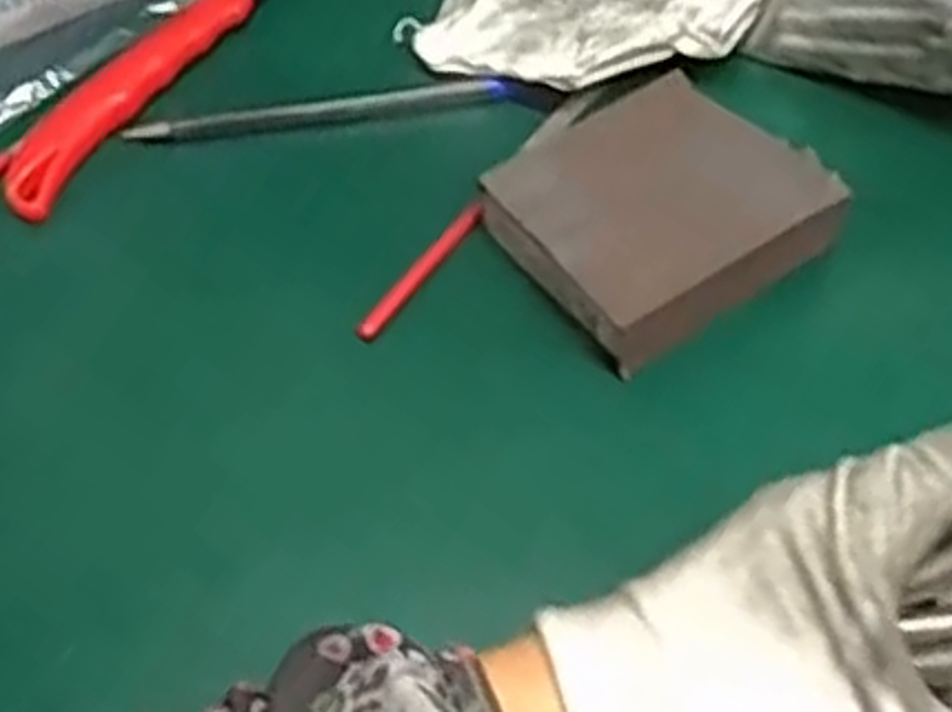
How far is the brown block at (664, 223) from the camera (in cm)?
39.6
